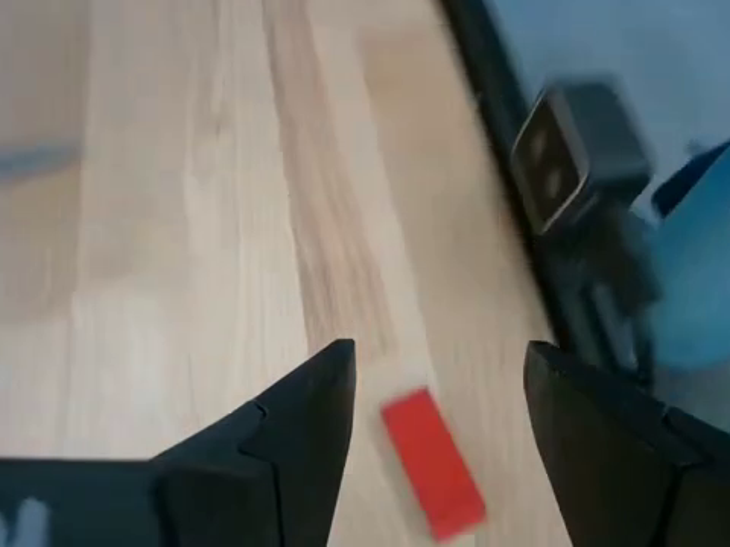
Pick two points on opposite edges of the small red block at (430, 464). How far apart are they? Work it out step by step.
Real span ~ 2.1 cm
Endpoints: (407, 475), (460, 452)
Span in pixels = sqrt((460 - 407)**2 + (475 - 452)**2) = 58 px
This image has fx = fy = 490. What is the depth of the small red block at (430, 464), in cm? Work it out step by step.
Depth = focal length * real span / span in pixels = 490 * 2.1 / 58 = 17.7 cm
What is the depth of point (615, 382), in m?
0.082
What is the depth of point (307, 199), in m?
0.224
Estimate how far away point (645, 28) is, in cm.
27.7
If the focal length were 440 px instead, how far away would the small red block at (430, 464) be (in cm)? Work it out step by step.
Depth = focal length * real span / span in pixels = 440 * 2.1 / 58 = 15.9 cm
